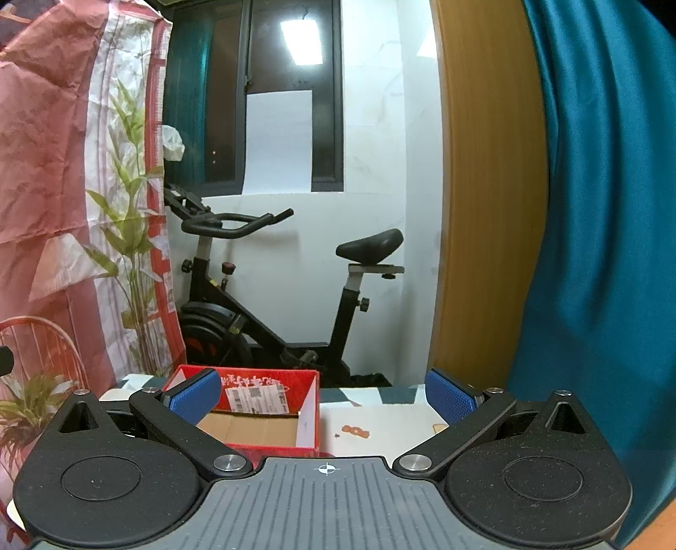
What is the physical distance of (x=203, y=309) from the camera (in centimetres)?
118.6

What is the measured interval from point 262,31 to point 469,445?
6.235 feet

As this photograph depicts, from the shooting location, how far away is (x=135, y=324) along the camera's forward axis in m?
0.85

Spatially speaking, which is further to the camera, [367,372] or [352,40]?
[367,372]

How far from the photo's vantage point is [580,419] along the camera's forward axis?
0.06 meters

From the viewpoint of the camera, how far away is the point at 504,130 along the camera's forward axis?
65.3 centimetres

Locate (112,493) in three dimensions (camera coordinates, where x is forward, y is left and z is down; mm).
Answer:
(39, 38, 36)

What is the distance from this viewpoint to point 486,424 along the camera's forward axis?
0.225ft

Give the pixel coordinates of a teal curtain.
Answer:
[592, 212]

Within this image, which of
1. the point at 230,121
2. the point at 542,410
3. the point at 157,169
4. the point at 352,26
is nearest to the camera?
the point at 542,410

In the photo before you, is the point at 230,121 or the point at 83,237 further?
the point at 230,121

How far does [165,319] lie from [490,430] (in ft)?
3.69

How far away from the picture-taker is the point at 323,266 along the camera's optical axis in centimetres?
142.3

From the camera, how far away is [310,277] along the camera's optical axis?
1438 mm

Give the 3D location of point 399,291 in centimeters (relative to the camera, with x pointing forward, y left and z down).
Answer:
(144.0, -35.8, -2.2)

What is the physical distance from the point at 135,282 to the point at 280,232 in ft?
2.34

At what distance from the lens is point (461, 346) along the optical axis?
0.84m

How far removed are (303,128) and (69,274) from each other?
48.45 inches

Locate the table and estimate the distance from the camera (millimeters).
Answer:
(380, 423), 655 millimeters
